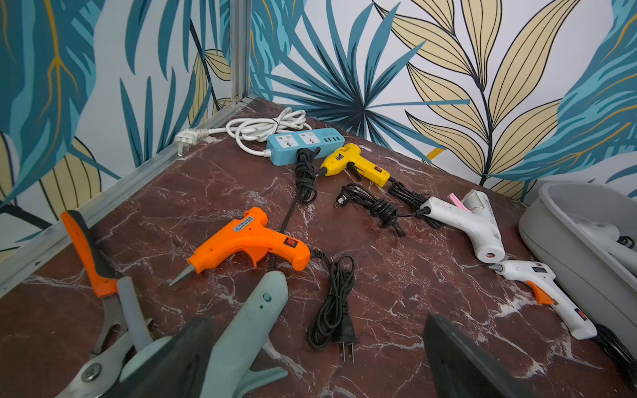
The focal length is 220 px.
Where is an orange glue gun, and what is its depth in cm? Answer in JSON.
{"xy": [247, 241], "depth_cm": 26.7}
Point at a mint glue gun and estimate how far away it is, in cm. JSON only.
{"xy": [254, 320], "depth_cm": 21.2}
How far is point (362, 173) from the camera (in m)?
0.441
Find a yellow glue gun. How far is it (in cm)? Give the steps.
Position in the image: (355, 165)
Opposite edges: (326, 157), (382, 168)
Apparent size = √((382 - 326)² + (168 - 157)²) = 57 px
Real size ≈ 11.6 cm
Distance from the camera = focal length × real size / apparent size = 220 × 11.6 / 57 = 44.8 cm
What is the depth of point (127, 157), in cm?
36.2
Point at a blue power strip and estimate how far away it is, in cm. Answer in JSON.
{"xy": [307, 141], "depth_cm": 42.7}
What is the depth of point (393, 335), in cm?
26.3
